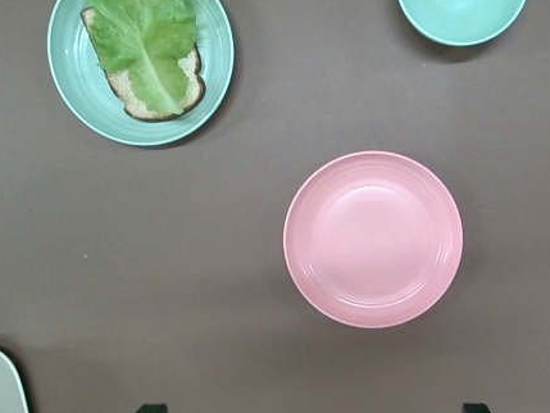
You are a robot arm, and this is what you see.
teleop here, will the pink plate near column 373, row 231 fit between the pads at 8 cm open?
[A] Yes
[B] No
B
I'd like the distance from the camera to the pink plate near column 373, row 231.
[A] 57.0 cm
[B] 120.0 cm
[C] 27.1 cm
[D] 252.4 cm
A
What distance is the green plate near column 80, row 80 from the camera at?
[A] 37.5 cm
[B] 77.2 cm
[C] 110.9 cm
[D] 53.8 cm
D
